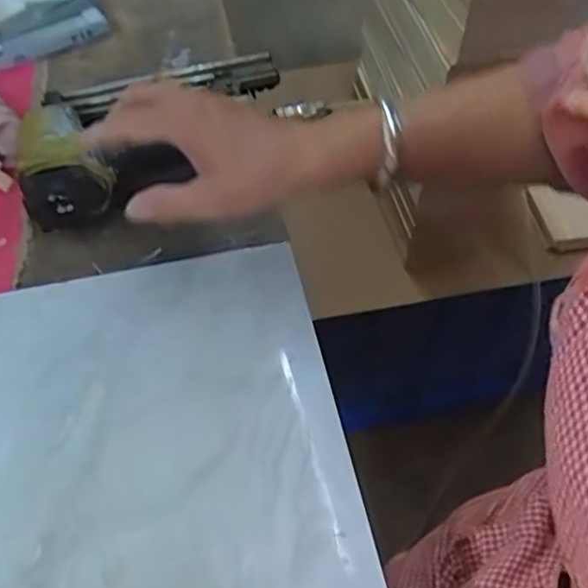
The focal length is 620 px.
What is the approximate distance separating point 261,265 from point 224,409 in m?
0.123

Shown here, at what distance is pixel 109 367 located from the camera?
41.8cm

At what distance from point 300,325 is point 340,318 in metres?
0.347

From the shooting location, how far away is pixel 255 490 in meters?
0.365

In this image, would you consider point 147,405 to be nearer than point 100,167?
Yes

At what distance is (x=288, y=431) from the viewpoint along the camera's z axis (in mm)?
388

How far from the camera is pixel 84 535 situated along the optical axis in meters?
0.354

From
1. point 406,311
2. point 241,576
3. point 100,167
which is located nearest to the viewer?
point 241,576

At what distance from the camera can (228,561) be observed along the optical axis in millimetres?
342

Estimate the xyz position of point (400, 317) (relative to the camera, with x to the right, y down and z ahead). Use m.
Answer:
(0.141, 0.032, 0.824)

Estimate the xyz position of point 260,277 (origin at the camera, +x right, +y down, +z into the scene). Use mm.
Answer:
(-25, -12, 468)

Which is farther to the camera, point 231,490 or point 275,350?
point 275,350

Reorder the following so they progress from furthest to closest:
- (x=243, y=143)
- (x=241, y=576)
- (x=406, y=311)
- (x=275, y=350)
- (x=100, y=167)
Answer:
(x=406, y=311) > (x=100, y=167) > (x=275, y=350) > (x=243, y=143) > (x=241, y=576)

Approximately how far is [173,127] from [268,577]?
273 mm

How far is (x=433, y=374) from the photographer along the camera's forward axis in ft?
3.303

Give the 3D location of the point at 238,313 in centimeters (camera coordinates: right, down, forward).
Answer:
(-4.0, 1.5, 44.6)

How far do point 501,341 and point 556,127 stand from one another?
2.175 ft

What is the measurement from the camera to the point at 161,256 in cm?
48.4

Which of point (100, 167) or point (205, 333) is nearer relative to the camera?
point (205, 333)

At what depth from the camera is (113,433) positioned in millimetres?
392

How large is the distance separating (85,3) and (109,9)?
0.027m

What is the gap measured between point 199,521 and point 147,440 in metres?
0.063

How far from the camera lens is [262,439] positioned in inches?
15.17
